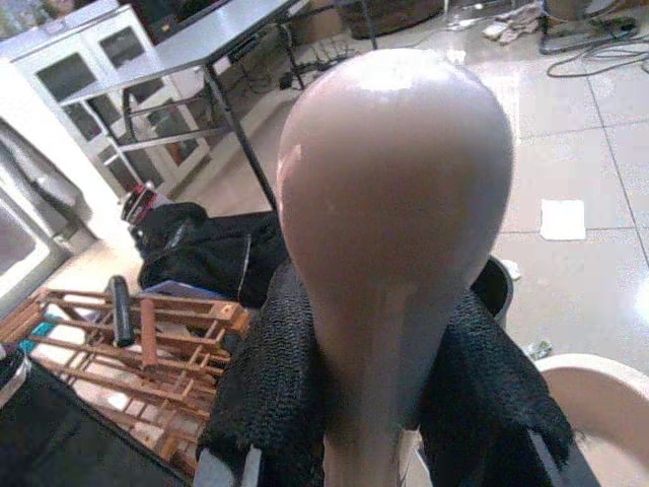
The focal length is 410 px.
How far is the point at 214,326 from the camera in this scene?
2.031 feet

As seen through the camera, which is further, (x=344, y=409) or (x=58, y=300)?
(x=58, y=300)

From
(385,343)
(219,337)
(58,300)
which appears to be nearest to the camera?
(385,343)

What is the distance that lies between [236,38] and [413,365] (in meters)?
1.314

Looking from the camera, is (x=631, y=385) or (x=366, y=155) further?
(x=631, y=385)

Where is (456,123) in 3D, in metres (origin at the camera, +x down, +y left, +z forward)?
(-0.018, -0.019, 0.062)

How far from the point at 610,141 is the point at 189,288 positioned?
1.326m

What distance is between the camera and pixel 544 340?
2.909 feet

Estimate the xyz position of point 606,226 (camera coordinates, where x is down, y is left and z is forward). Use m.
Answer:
(-0.050, -0.710, 1.063)

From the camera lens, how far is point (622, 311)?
88.1cm

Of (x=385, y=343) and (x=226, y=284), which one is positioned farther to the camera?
(x=226, y=284)

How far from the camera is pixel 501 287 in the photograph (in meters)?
0.793

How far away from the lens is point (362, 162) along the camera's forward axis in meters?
0.061

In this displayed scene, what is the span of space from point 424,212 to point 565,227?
47.65 inches

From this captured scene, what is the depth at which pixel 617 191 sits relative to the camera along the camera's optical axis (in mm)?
1143

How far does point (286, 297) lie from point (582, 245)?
3.823 ft

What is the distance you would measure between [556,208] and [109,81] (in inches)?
56.40

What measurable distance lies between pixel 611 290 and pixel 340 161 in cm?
107.2

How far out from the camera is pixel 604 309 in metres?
0.897

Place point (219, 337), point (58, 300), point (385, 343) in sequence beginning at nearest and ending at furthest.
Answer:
1. point (385, 343)
2. point (219, 337)
3. point (58, 300)

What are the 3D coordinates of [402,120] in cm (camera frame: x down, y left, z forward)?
(-1.8, -1.1, 6.1)

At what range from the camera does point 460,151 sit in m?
0.062

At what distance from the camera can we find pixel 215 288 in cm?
90.2
